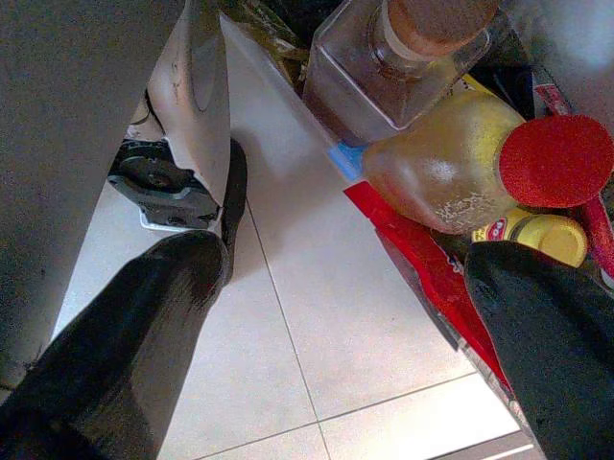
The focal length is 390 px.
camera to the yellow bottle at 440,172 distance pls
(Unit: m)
0.173
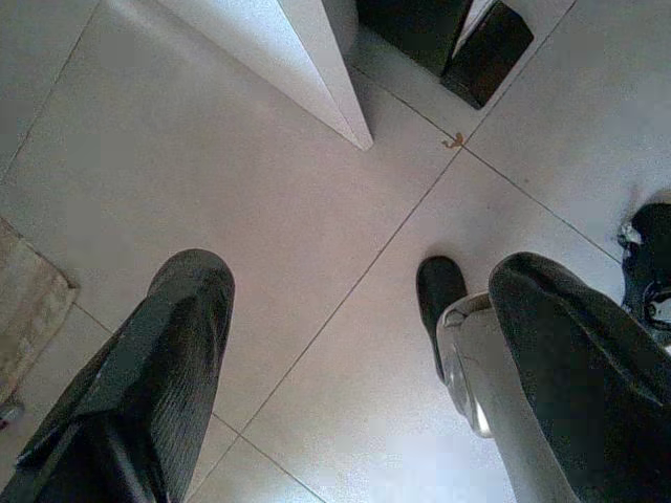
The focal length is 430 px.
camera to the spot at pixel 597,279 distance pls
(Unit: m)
0.589
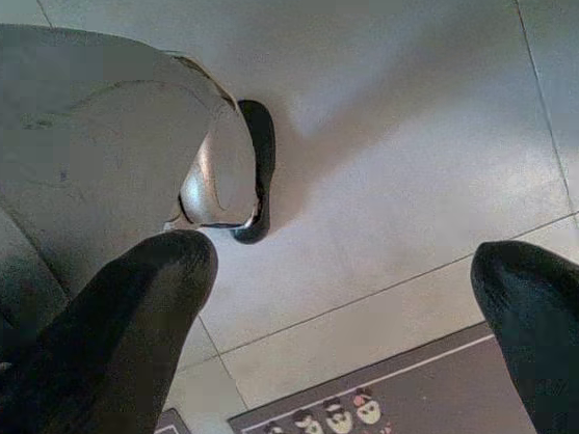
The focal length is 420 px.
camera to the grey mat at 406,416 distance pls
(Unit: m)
0.655
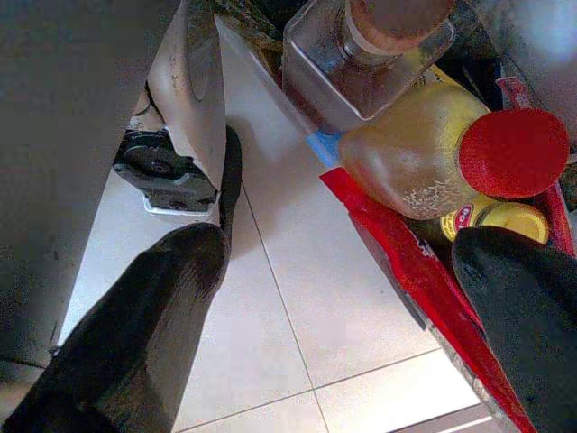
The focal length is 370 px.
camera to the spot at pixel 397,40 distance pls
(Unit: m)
0.115
